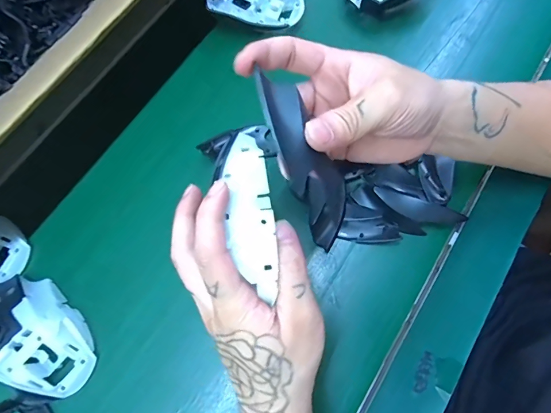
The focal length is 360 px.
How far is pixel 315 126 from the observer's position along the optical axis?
0.192m

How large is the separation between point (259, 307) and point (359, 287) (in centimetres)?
13.0

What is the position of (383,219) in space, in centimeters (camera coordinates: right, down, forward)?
(9.7, 1.2, 31.8)

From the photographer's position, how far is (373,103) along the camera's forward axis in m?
0.198

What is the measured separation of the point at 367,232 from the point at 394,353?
0.101 m

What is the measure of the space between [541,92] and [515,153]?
0.158 feet

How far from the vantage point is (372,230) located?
32.0 centimetres

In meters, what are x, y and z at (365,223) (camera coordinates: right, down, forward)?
(0.082, 0.015, 0.325)

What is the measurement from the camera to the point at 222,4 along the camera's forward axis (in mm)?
395

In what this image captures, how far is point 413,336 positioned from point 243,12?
37.6 centimetres

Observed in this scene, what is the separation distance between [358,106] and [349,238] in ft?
0.506

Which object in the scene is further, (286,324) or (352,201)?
(352,201)

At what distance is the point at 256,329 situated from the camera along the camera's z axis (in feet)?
0.705

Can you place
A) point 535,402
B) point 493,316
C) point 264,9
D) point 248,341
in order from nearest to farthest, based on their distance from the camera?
point 248,341, point 535,402, point 493,316, point 264,9

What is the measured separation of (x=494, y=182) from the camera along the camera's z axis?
32.3 centimetres

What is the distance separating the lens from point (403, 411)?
28.5 centimetres

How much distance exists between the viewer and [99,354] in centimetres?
32.3

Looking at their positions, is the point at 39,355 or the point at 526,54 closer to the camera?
the point at 39,355

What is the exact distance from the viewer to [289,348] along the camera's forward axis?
21.6 cm

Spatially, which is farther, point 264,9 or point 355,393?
point 264,9

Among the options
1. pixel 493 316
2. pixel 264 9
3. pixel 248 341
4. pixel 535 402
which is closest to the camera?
pixel 248 341

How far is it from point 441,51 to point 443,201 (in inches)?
6.92

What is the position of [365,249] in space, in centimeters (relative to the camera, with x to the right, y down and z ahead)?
(8.3, 3.8, 32.7)
